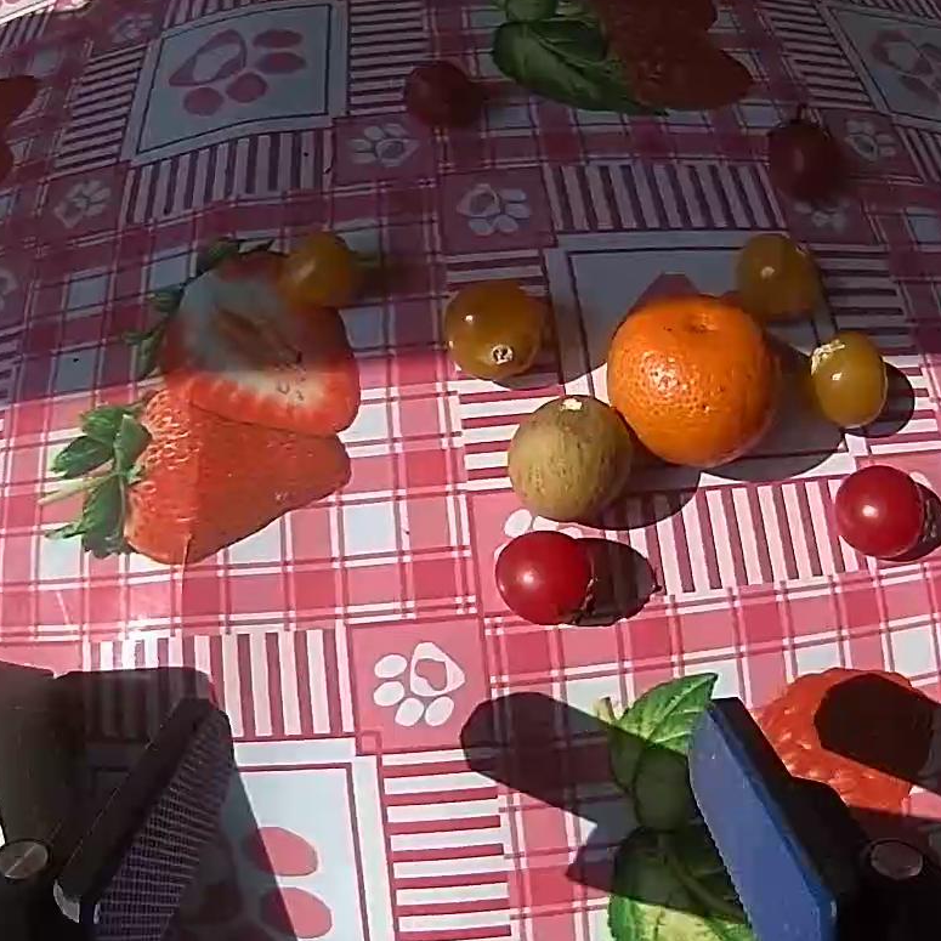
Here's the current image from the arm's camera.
Can you estimate how wide the tan fruit near (570,455) actually is? Measure in cm.
roughly 2.6 cm
Find the distance between the orange near (691,368) and the camera. Measure in cm.
Depth: 14.4 cm.
Let's figure out how wide the red cherry tomato near (543,565) is. Measure in cm.
2.0 cm wide.
